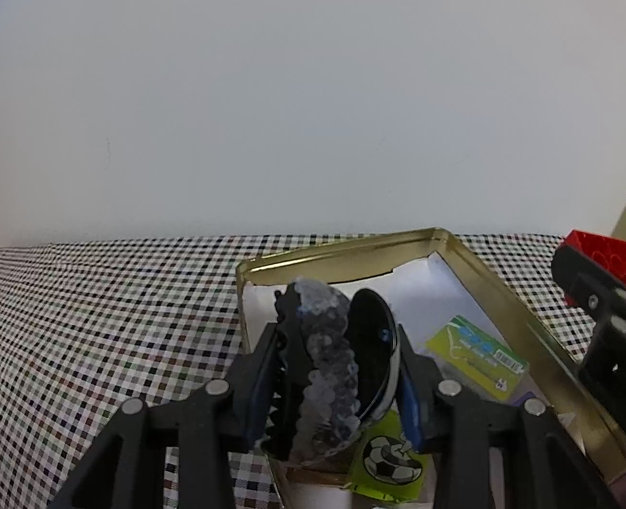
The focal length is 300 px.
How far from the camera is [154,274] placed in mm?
339

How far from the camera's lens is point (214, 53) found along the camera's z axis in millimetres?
259

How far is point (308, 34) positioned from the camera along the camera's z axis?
9.62 inches

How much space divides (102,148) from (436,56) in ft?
1.477

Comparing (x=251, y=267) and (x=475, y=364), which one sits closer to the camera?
(x=475, y=364)

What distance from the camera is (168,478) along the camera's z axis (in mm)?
146

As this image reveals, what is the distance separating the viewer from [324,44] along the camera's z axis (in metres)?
0.251

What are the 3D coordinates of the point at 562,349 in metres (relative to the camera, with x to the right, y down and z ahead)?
(0.185, 0.072, 0.154)

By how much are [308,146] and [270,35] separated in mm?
139

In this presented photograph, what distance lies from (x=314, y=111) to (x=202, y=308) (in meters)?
0.245

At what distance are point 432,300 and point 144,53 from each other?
0.435m

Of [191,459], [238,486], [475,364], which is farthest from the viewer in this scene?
[475,364]

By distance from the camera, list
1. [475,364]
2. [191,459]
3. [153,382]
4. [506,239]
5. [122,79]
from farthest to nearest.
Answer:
[506,239]
[122,79]
[153,382]
[475,364]
[191,459]

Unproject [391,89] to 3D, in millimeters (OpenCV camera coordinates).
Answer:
(82, -179, 277)

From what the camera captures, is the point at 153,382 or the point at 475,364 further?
the point at 153,382

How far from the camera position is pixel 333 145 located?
325mm

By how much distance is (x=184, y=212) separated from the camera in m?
0.393

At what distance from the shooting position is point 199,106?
0.982ft

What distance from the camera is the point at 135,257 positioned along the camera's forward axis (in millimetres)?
368

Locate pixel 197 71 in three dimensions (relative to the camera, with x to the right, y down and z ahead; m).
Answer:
(-0.136, -0.207, 0.272)

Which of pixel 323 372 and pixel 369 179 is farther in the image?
pixel 369 179

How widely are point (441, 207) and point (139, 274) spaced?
40.9cm

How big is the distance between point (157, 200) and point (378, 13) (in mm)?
371
